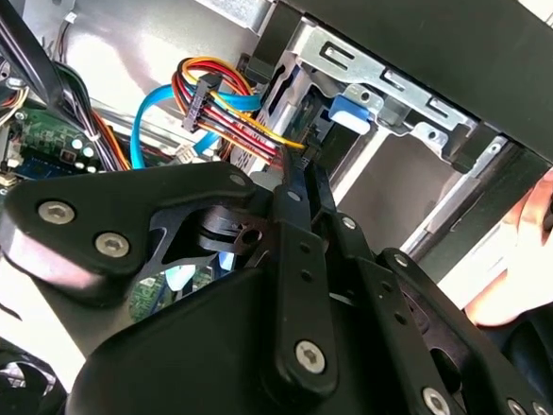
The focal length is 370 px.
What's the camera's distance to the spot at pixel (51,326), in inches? That's 2.6 inches.
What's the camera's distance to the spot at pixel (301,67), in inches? That's 6.9 inches.
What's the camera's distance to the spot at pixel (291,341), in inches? That's 2.6 inches.
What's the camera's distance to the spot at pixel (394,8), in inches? That's 4.6 inches.
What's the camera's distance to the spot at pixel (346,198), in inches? That's 11.5 inches.
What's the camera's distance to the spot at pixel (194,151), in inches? That's 10.4 inches.
